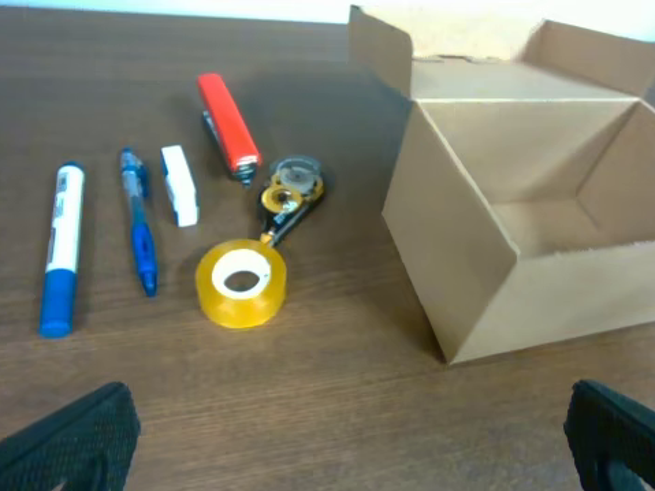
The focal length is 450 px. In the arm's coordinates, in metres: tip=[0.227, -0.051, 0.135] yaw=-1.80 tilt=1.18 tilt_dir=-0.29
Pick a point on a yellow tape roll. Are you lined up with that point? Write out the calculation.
Yellow tape roll: at (239, 308)
Going straight down, the gripper lands: below the picture
Offset right in the picture ≈ -0.047 m
Offset up in the picture ≈ 0.106 m
Picture right, in the arm's axes = (cos(yaw), sin(yaw)) = (cos(-1.80), sin(-1.80)) = (-0.227, -0.974)
Picture up, in the arm's axes = (-sin(yaw), cos(yaw)) = (0.974, -0.227)
Move = offset right * picture right + offset up * picture up = -0.047 * (-0.227, -0.974) + 0.106 * (0.974, -0.227) = (0.114, 0.022) m
Target = tip + move = (0.227, -0.051) + (0.114, 0.022) = (0.341, -0.029) m
Distance to move = sqrt(0.114^2 + 0.022^2) = 0.116 m
Lined up (within 0.02 m)? 0.116 >= 0.02, so no
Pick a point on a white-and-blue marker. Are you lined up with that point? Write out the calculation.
White-and-blue marker: at (63, 248)
Going straight down, the gripper lands: below the picture
Offset right in the picture ≈ -0.158 m
Offset up in the picture ≈ 0.137 m
Picture right, in the arm's axes = (cos(yaw), sin(yaw)) = (cos(-1.80), sin(-1.80)) = (-0.227, -0.974)
Picture up, in the arm's axes = (-sin(yaw), cos(yaw)) = (0.974, -0.227)
Move = offset right * picture right + offset up * picture up = -0.158 * (-0.227, -0.974) + 0.137 * (0.974, -0.227) = (0.169, 0.123) m
Target = tip + move = (0.227, -0.051) + (0.169, 0.123) = (0.396, 0.072) m
Distance to move = sqrt(0.169^2 + 0.123^2) = 0.209 m
Lined up (within 0.02 m)? 0.209 >= 0.02, so no
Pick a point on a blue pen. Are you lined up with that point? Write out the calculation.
Blue pen: at (133, 170)
Going straight down, the gripper lands: below the picture
Offset right in the picture ≈ -0.145 m
Offset up in the picture ≈ 0.219 m
Picture right, in the arm's axes = (cos(yaw), sin(yaw)) = (cos(-1.80), sin(-1.80)) = (-0.227, -0.974)
Picture up, in the arm's axes = (-sin(yaw), cos(yaw)) = (0.974, -0.227)
Move = offset right * picture right + offset up * picture up = -0.145 * (-0.227, -0.974) + 0.219 * (0.974, -0.227) = (0.246, 0.092) m
Target = tip + move = (0.227, -0.051) + (0.246, 0.092) = (0.473, 0.041) m
Distance to move = sqrt(0.246^2 + 0.092^2) = 0.263 m
Lined up (within 0.02 m)? 0.263 >= 0.02, so no
